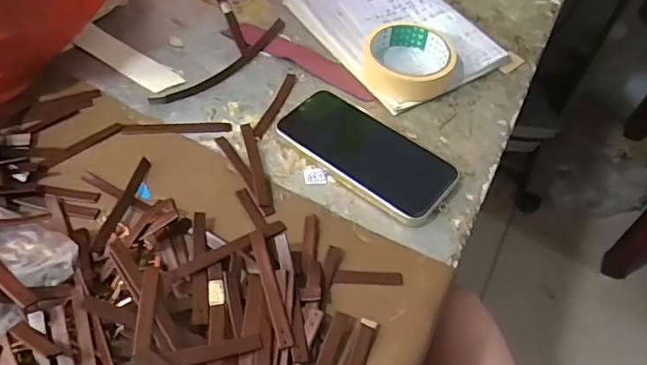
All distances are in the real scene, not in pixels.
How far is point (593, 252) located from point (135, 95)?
1186mm

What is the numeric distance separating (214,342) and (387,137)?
0.766 feet

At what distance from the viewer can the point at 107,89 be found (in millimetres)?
499

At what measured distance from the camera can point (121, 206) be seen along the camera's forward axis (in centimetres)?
40.3

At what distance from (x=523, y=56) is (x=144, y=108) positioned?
0.402m

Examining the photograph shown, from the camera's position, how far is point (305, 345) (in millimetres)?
340

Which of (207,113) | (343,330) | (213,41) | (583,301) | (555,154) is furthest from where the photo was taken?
(555,154)

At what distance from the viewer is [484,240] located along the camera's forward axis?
1.288 m

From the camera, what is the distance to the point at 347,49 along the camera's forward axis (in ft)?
1.824

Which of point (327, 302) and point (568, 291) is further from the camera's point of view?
point (568, 291)

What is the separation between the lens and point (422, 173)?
0.445m

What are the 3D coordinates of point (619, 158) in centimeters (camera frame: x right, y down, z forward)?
(84.9, -6.9, 149.1)

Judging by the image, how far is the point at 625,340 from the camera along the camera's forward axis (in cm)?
113.6

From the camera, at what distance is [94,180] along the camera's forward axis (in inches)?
16.88

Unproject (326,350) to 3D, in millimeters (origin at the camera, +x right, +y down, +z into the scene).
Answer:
(2, 111, 346)

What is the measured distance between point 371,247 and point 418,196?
62mm

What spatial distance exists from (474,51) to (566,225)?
92.4cm

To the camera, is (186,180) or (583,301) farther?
(583,301)

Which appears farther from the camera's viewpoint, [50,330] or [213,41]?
[213,41]

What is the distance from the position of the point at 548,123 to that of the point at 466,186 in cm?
112.5

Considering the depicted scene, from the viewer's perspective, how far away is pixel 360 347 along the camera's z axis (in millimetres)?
351

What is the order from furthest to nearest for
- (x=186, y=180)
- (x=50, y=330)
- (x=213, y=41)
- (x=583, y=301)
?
(x=583, y=301) → (x=213, y=41) → (x=186, y=180) → (x=50, y=330)

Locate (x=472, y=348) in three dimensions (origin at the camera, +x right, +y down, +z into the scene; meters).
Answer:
(0.146, 0.163, 0.511)
